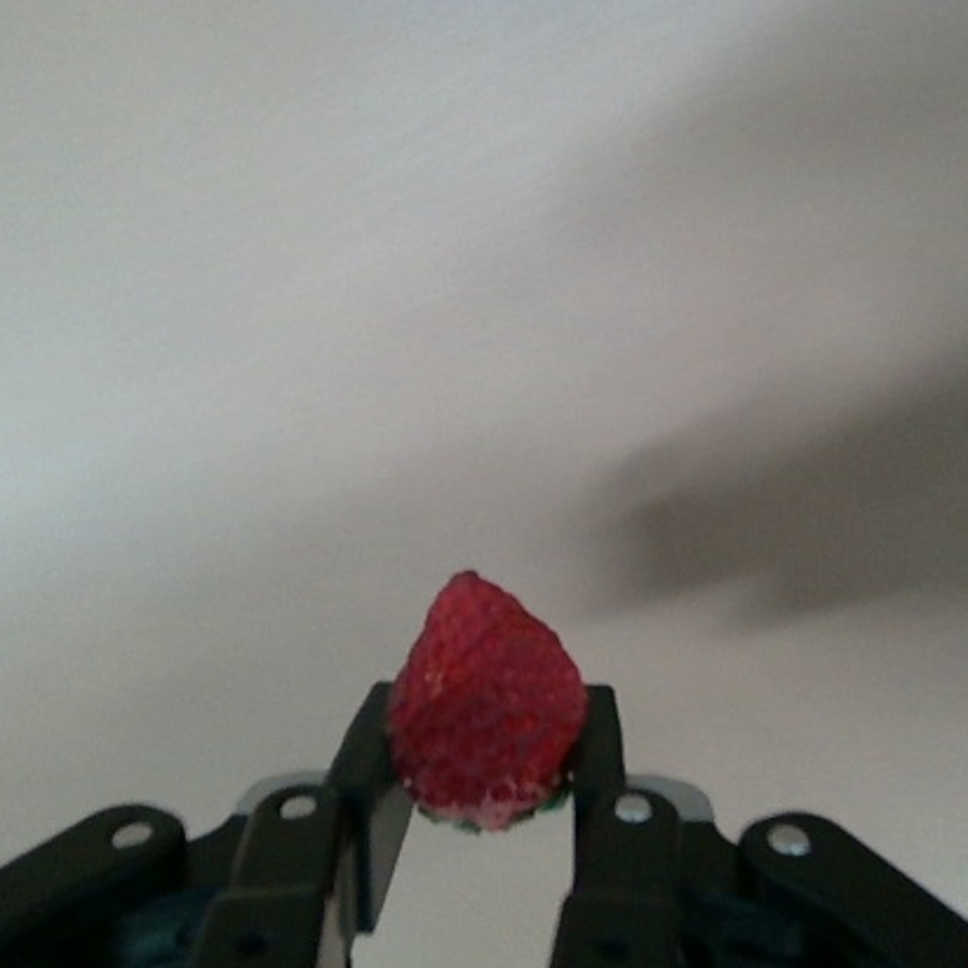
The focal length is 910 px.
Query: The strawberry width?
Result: The real-world width of the strawberry is close to 2.7 cm.
